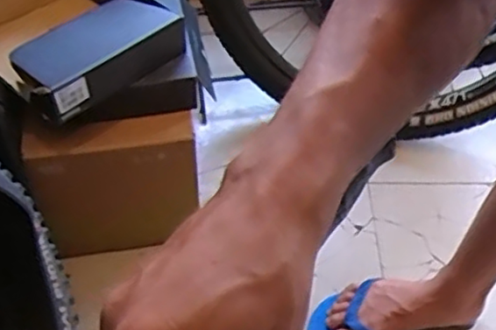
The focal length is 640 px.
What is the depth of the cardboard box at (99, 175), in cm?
97.1
